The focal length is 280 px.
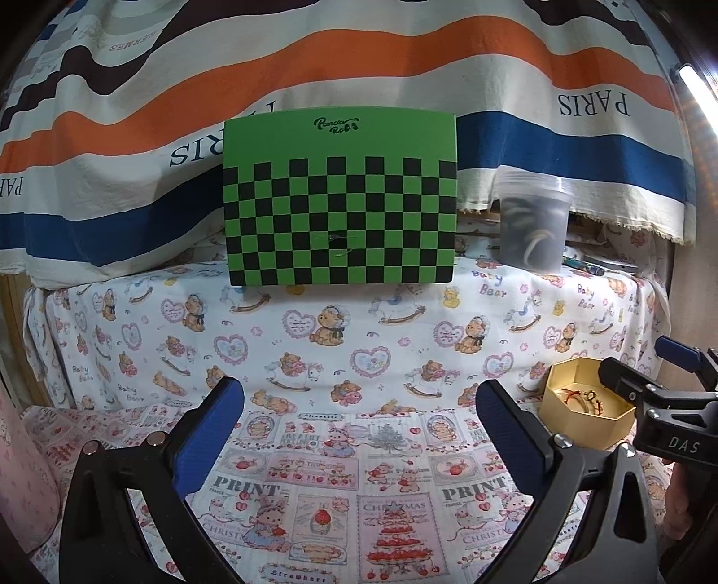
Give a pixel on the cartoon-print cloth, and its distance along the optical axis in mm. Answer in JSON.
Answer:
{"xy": [314, 476], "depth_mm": 178}

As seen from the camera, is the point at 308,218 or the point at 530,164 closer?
the point at 308,218

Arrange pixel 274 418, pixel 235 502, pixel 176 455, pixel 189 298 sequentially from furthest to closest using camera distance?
pixel 274 418 > pixel 189 298 > pixel 235 502 > pixel 176 455

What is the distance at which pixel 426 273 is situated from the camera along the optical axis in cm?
19.9

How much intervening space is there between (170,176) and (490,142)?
31.4 cm

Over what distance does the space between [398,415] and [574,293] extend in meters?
0.224

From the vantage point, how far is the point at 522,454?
65 mm

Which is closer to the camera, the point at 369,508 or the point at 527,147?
the point at 369,508

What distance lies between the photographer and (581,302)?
0.225 metres

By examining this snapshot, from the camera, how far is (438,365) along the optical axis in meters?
0.246

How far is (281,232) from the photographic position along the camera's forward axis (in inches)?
7.33

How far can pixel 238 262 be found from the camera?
193mm

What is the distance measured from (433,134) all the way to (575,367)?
30.7 centimetres

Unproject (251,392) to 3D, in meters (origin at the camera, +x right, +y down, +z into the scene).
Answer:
(-0.105, 0.092, 0.250)

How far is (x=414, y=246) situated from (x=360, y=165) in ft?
0.226

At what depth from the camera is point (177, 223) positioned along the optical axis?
25.1 cm

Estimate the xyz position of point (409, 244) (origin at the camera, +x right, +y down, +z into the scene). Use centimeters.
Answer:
(3.7, -3.9, 19.1)

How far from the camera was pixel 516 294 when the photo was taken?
8.92 inches
